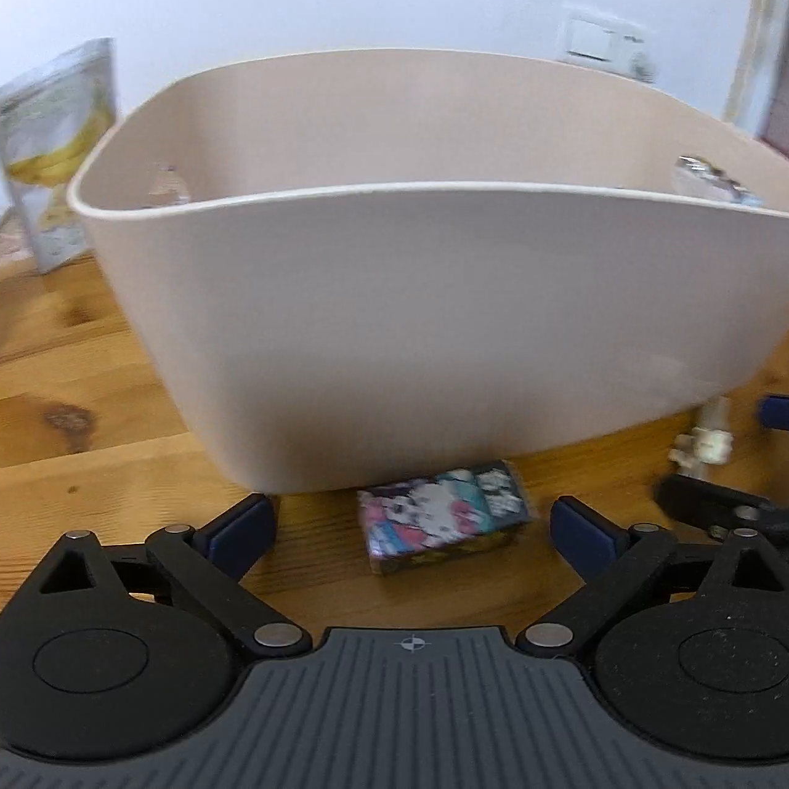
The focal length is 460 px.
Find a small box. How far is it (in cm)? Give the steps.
Pixel: (443, 523)
Endpoints: (363, 533), (525, 496)
Apparent span = √((525 - 363)² + (533 - 496)²) = 166 px
Real span ≈ 5.2 cm
Distance from the camera = focal length · real span / apparent span = 460 · 5.2 / 166 = 14.4 cm
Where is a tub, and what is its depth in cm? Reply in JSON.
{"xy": [446, 334], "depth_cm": 10.1}
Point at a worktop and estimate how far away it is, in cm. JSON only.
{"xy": [77, 500], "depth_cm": 14.9}
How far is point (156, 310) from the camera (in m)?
0.083
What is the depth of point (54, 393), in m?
0.184
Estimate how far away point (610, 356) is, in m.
0.124
